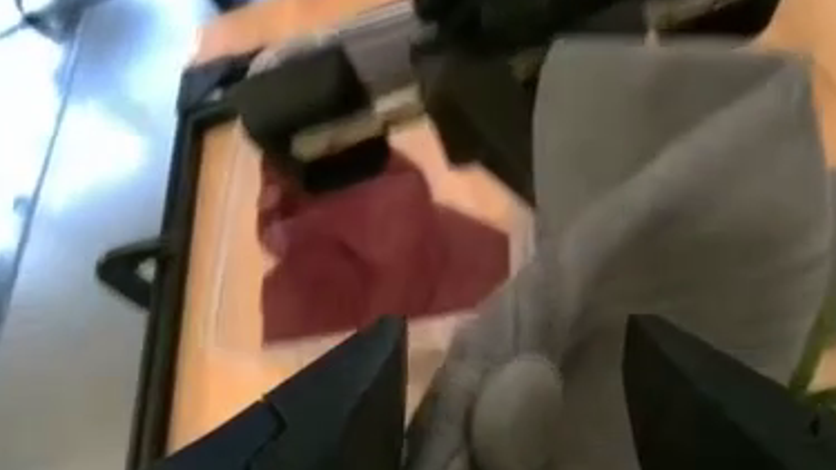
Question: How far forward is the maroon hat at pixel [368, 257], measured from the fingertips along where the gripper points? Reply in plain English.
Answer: 29.1 centimetres more.

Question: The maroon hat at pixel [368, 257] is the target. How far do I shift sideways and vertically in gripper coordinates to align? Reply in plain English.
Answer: Aligning the claw with the maroon hat at pixel [368, 257] in the end effector's frame takes 6.0 centimetres to the left and 10.7 centimetres down.

